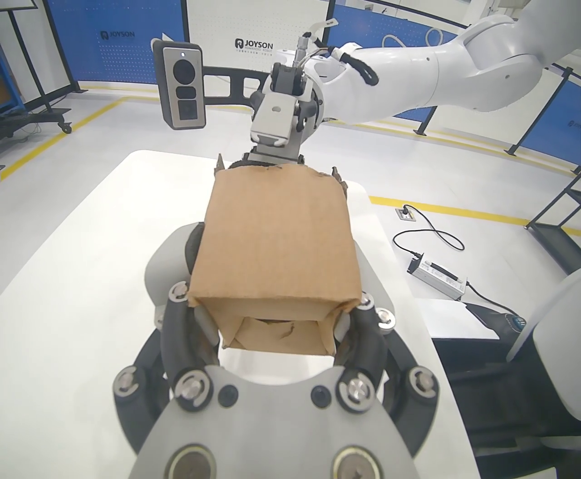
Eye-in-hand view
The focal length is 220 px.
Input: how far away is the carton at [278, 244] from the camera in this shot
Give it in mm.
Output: 98 millimetres.
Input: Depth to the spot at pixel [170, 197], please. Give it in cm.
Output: 42.8 centimetres.
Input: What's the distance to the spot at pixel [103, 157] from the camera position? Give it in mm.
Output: 1583 millimetres.
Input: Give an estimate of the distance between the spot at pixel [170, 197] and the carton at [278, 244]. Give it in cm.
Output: 40.4 centimetres.
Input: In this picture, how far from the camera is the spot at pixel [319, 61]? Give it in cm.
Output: 22.5 centimetres.
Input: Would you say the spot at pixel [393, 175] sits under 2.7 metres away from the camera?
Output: Yes.
